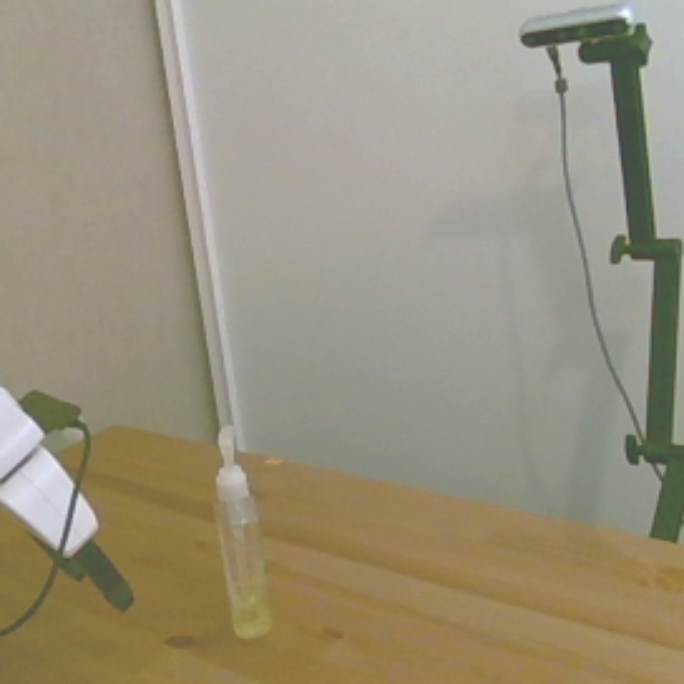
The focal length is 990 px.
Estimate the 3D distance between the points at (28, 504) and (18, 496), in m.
0.009
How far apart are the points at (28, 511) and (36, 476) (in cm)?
2.6
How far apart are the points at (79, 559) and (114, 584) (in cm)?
4.6
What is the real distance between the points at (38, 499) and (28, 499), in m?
0.007
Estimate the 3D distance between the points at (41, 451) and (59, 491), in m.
0.033
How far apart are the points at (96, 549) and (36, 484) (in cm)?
10.1
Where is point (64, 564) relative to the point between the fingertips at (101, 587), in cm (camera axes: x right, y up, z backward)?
-3.7, 1.4, -2.1
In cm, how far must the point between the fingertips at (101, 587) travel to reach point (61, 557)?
4.9
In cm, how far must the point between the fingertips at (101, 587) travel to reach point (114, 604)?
5.0
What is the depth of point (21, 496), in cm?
71.6
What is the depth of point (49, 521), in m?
0.723
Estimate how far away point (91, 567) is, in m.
0.792
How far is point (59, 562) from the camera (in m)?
0.881
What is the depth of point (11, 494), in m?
0.715
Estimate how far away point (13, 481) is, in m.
0.720
